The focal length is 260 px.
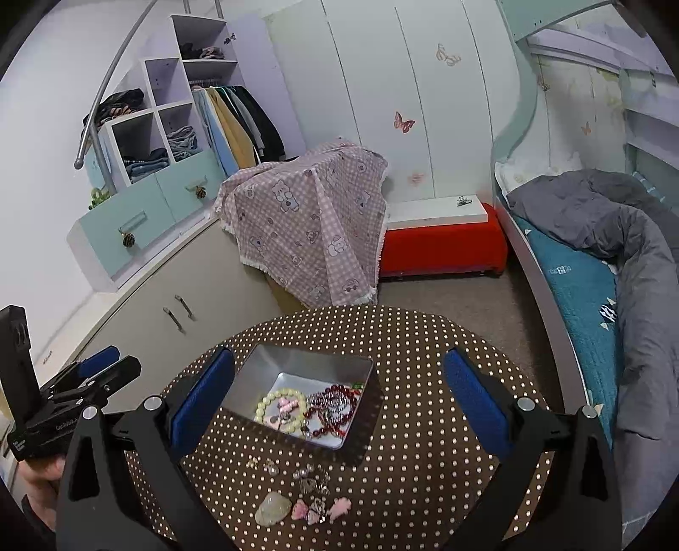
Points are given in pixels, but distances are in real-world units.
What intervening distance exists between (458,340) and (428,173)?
54.17 inches

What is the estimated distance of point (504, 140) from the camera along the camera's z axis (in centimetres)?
111.3

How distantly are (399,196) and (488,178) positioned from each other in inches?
22.76

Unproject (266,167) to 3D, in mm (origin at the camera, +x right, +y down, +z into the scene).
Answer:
(-349, -534, 1176)

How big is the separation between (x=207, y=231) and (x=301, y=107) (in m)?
0.974

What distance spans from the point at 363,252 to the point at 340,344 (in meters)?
0.833

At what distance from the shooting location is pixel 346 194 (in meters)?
1.069

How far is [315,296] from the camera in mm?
1152

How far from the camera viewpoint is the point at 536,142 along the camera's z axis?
1.043 m

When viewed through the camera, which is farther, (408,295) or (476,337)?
(408,295)

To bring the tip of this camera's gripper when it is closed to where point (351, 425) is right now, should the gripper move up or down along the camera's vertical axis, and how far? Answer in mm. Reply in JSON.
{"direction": "down", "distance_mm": 81}

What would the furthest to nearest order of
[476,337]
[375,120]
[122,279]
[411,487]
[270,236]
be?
[375,120]
[270,236]
[122,279]
[476,337]
[411,487]

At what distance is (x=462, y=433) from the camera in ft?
0.656

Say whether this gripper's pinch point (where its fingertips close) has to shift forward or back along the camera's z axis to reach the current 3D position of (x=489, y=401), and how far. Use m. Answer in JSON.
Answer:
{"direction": "back", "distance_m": 0.061}

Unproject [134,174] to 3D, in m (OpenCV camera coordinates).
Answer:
(-0.767, -0.384, 0.711)

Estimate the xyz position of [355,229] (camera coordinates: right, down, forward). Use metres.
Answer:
(0.076, -0.199, 1.109)

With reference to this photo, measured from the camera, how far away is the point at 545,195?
0.892m

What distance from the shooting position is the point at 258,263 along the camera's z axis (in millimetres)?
1162

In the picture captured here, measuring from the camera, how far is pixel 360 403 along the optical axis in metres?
0.199

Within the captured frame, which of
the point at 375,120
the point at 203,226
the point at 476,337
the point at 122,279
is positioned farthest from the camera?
the point at 375,120

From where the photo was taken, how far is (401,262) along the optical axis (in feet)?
4.638

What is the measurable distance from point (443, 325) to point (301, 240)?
789 millimetres

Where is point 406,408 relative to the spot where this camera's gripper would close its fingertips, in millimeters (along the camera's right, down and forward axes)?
(71, 102, 114)

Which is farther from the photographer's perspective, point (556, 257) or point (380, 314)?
point (556, 257)

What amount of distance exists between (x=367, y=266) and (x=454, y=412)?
3.240 feet

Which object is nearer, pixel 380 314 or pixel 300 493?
pixel 300 493

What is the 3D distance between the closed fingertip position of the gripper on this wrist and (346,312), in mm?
268
